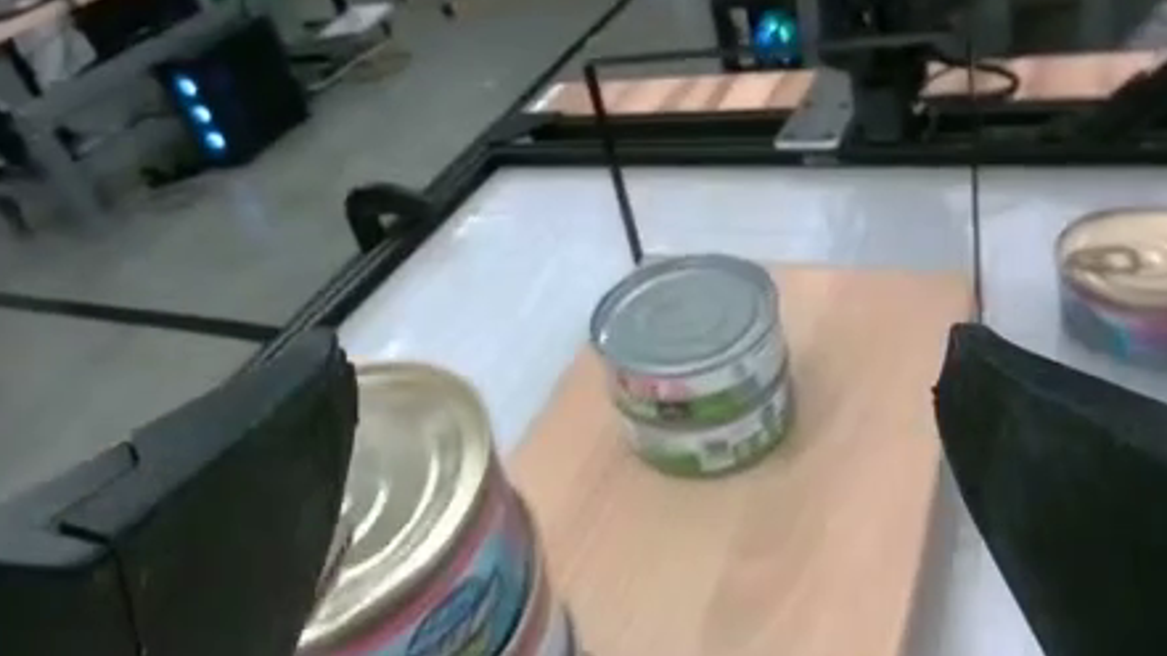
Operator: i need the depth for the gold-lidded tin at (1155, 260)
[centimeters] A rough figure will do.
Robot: About 45 cm
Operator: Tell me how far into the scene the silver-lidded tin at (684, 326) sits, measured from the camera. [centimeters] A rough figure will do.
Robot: About 38 cm
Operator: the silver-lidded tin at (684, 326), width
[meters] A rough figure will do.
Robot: About 0.08 m
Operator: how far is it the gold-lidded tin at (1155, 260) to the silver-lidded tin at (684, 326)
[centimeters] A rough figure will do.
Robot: About 27 cm
